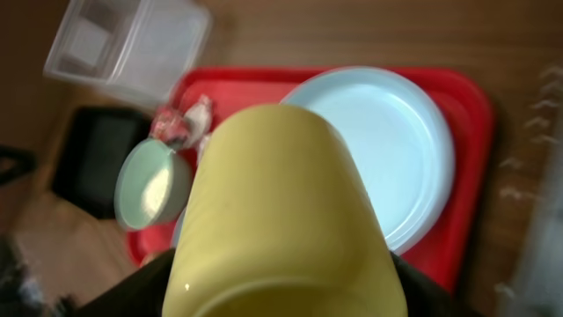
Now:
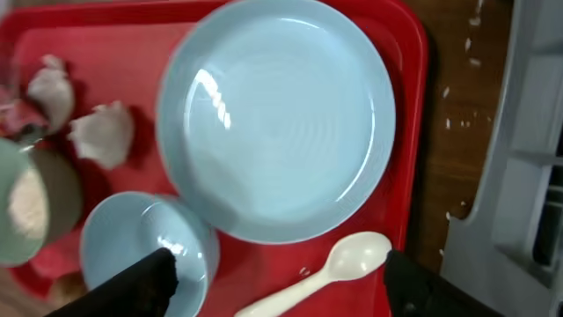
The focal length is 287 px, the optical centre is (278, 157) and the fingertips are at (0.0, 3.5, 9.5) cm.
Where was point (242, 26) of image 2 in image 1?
[334, 89]
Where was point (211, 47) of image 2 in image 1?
[309, 101]
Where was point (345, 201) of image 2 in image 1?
[393, 238]
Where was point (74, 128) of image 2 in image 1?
[202, 142]
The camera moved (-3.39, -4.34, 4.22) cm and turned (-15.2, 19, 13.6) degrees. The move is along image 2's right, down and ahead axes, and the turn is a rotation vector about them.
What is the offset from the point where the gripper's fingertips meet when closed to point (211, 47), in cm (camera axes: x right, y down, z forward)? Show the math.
In image 1: (309, 101)
Lens distortion: small
Without the rotation = (309, 101) rotated by (15.2, -19, -13.6) degrees = (185, 18)
Parallax in y = 18 - 47 = -29 px
Pixels from centre = 18 - 157 = -139 px
Depth = (focal length · move down - pixels from centre · move ahead) / parallax = (287 · (-4.34) - (-139) · 4.22) / (-29) = (-1245.58 - (-586.58)) / (-29) = -659 / (-29) = 22.7 cm
Right of the camera = (x - centre x) · depth / focal length = (211 - 278) · 22.7 / 287 = -5.3 cm
Down from the camera = (y - centre y) · depth / focal length = (47 - 157) · 22.7 / 287 = -8.7 cm
From the fingertips = (right, down, depth) - fingertips = (-5.3, -8.7, 22.7) - (0.0, 3.5, 9.5) = (-5.3, -12.2, 13.2) cm
Would closing now pinch that exact spot? no
